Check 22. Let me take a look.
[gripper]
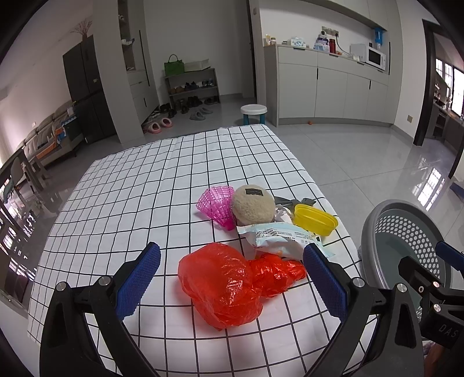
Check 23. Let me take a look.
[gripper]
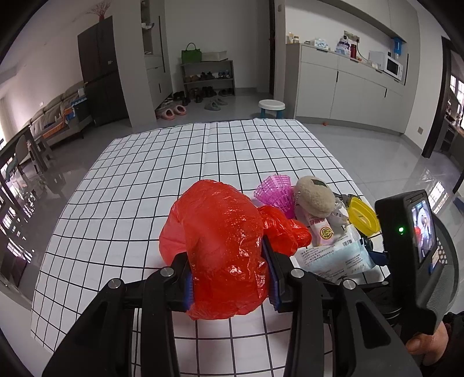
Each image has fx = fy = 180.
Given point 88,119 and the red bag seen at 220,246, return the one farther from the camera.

point 88,119

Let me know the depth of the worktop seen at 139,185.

0.341 m

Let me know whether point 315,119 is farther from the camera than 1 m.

yes

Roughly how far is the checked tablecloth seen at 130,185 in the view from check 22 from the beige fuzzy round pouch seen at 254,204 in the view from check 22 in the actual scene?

0.327 m

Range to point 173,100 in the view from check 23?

2.317 m

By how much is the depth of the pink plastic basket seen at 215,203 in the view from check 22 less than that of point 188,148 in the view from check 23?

0.154 m

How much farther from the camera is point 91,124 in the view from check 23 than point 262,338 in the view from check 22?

2.078 m

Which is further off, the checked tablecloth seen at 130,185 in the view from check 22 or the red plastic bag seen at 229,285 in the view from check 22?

the checked tablecloth

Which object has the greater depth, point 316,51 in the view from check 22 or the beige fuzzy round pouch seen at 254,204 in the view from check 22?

point 316,51 in the view from check 22

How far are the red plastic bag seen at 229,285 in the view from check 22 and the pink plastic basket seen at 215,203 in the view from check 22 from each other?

0.168 m

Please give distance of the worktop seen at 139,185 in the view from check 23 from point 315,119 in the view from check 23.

1.789 m

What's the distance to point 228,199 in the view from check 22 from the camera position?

0.284 m

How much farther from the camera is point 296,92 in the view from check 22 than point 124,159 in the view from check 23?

0.992 m

